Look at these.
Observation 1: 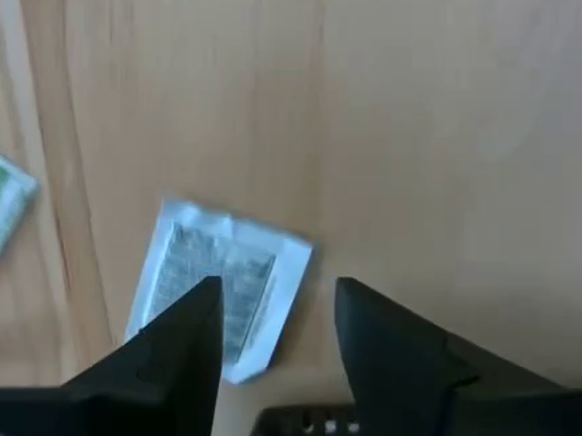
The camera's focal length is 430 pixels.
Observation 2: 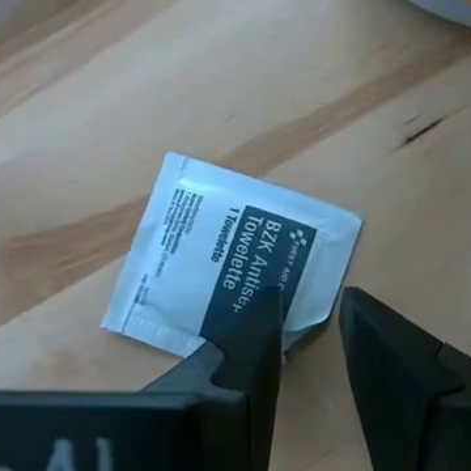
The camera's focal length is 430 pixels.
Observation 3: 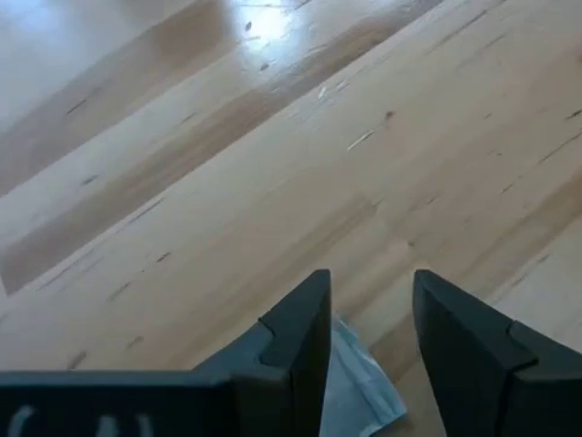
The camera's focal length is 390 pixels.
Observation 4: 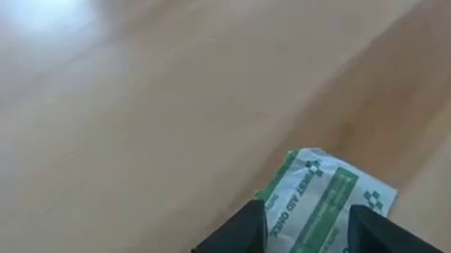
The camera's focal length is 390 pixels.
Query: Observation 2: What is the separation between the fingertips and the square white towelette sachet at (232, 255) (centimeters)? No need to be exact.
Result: 3 cm.
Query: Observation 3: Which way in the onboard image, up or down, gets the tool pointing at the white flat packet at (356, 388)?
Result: Down.
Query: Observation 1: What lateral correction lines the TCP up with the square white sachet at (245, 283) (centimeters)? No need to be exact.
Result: Left 1 cm.
